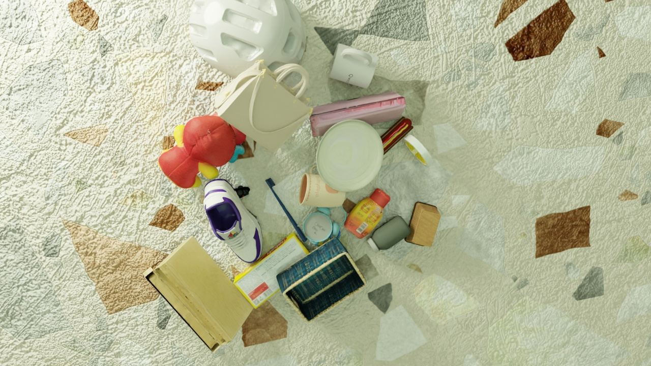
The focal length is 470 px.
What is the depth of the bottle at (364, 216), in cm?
119.9
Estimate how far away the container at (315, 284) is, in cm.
117.4
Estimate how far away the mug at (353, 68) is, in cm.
110.8
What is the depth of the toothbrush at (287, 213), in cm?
119.5
